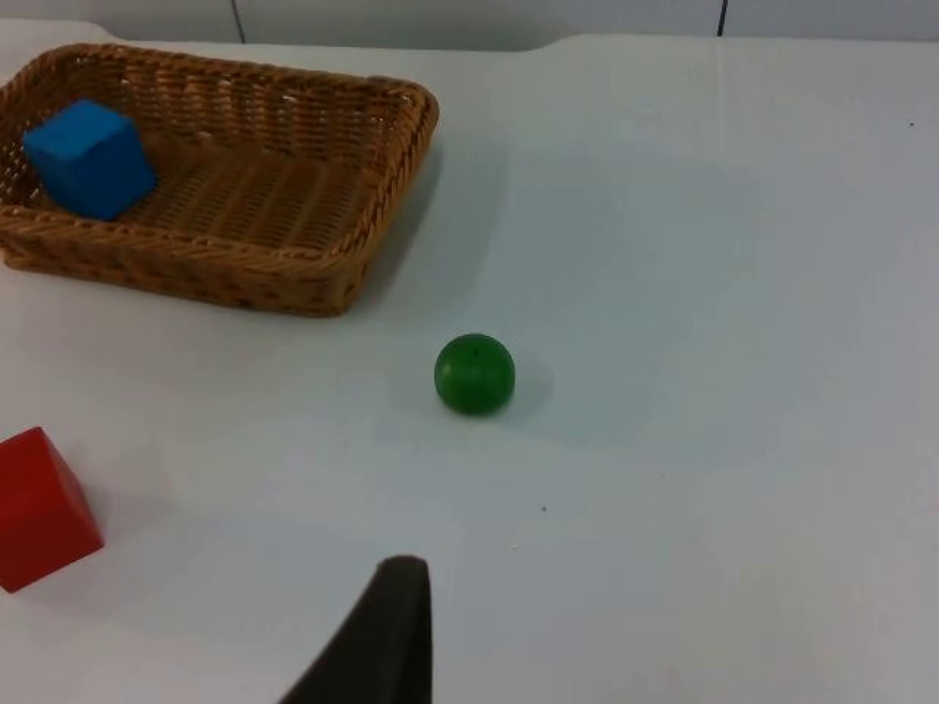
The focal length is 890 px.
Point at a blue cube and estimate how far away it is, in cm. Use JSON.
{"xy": [90, 157], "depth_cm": 55.0}
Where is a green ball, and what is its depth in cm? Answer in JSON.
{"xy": [474, 373], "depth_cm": 45.6}
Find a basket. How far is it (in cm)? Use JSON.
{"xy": [294, 288], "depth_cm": 50.4}
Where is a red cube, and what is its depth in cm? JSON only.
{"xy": [37, 506], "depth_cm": 39.7}
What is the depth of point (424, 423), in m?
0.48
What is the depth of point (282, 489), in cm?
45.5
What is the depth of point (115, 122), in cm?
56.3
